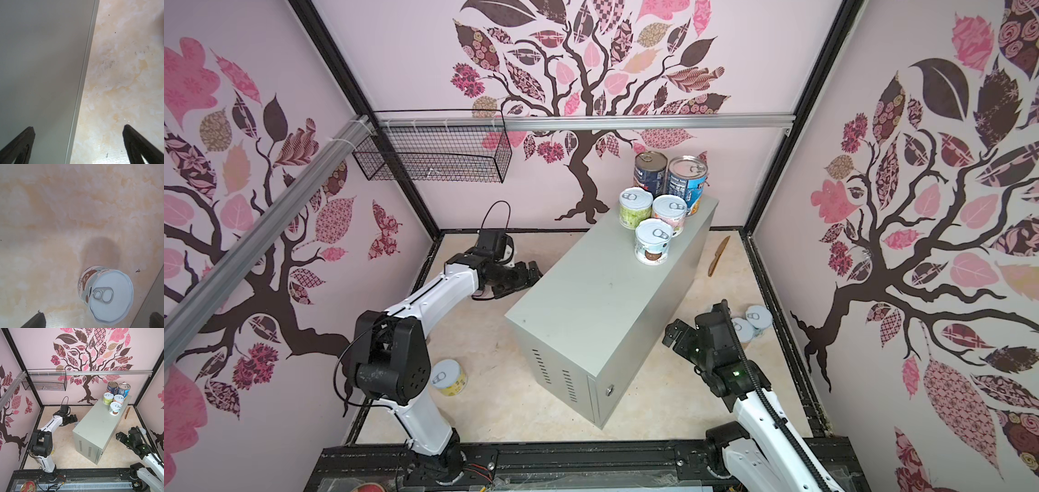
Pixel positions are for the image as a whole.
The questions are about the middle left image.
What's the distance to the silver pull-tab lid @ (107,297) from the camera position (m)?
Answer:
0.159 meters
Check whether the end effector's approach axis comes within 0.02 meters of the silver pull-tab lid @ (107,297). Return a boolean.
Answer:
False
